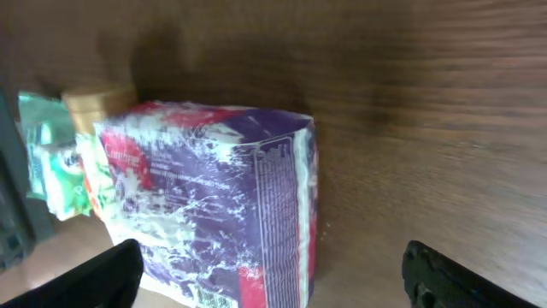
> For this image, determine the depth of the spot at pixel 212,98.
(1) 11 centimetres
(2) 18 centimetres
2
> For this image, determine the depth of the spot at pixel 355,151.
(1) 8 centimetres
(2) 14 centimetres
2
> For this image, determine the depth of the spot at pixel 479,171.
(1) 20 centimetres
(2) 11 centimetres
2
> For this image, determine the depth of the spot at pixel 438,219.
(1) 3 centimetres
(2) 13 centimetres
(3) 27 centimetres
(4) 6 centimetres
2
